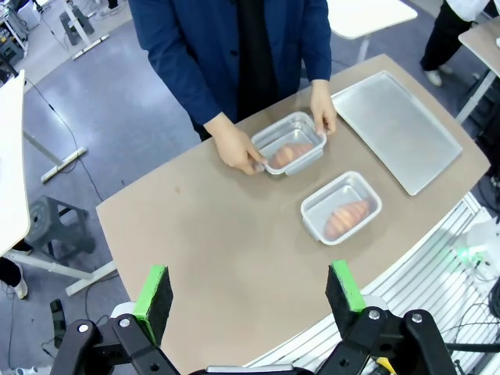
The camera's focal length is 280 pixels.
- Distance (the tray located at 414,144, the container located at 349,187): 29 centimetres
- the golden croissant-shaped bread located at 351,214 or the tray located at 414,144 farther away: the tray
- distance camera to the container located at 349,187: 74 centimetres
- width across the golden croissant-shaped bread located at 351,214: 6 centimetres
